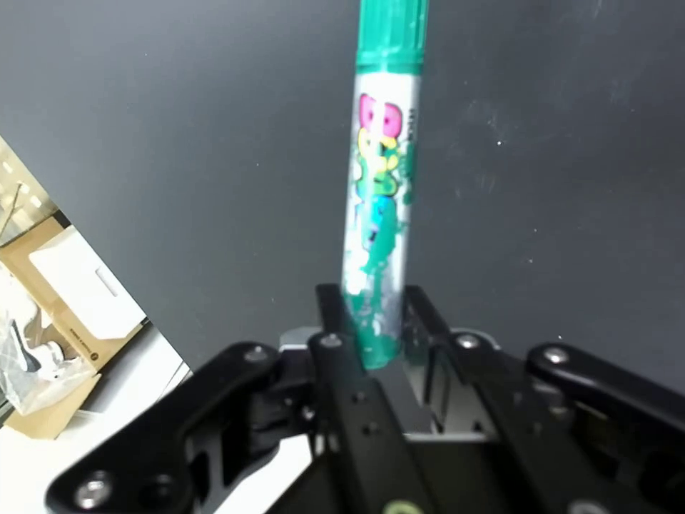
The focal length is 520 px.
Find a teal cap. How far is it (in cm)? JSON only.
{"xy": [392, 32], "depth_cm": 13.8}
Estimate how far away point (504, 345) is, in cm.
42.2
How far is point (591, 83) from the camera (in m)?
0.277
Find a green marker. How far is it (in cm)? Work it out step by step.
Pixel: (380, 178)
Opposite edges: (348, 180), (411, 185)
Apparent size = √((411 - 348)² + (185 - 180)²) = 63 px
Physical size ≈ 1.8 cm
Depth = focal length · physical size / apparent size = 520 · 1.8 / 63 = 14.9 cm
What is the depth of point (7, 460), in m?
2.385
